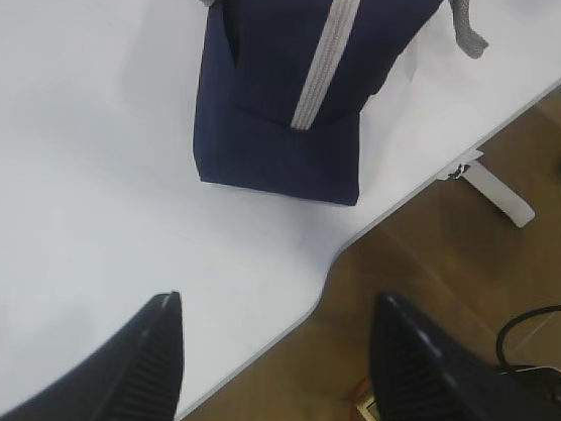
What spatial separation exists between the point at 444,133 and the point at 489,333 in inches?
32.02

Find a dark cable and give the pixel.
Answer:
(500, 343)

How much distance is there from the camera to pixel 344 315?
111.7 cm

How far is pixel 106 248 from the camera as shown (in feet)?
1.336

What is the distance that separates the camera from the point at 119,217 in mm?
420

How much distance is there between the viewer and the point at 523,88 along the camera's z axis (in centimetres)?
47.1

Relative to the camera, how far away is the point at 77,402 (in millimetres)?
74

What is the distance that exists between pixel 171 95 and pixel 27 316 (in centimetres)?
23.4

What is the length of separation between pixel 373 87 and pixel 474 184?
40.84 inches

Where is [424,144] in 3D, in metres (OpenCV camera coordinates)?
(0.128, -0.059, 0.447)

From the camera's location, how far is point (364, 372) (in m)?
1.056

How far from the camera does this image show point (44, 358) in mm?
368

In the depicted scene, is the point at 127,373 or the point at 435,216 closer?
the point at 127,373

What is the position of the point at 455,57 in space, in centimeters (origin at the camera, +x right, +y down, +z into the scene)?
(17.2, -15.1, 49.1)

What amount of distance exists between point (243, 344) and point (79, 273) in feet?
0.477

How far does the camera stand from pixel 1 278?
39.7 centimetres

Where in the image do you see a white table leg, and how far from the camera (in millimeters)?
[495, 189], 1267 millimeters

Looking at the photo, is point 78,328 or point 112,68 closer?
point 78,328

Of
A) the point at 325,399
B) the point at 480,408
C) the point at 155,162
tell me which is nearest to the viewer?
the point at 480,408
